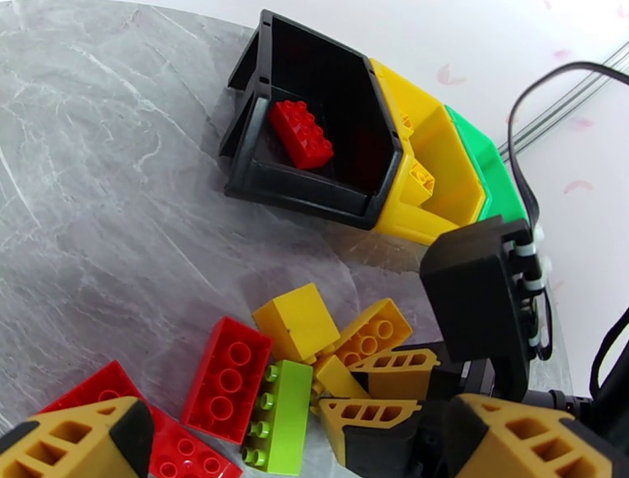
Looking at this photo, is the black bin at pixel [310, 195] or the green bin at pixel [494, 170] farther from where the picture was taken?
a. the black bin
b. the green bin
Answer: b.
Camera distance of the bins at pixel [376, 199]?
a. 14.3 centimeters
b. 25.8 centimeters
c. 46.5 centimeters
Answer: b.
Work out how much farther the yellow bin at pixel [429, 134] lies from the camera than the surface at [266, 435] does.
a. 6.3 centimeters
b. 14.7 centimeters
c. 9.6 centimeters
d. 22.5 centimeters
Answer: d.
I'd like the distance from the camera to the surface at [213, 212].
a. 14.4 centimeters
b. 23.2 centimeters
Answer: b.
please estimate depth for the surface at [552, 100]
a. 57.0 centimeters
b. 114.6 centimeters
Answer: a.
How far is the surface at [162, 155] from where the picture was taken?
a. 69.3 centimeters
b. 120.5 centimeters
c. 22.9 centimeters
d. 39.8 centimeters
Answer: c.
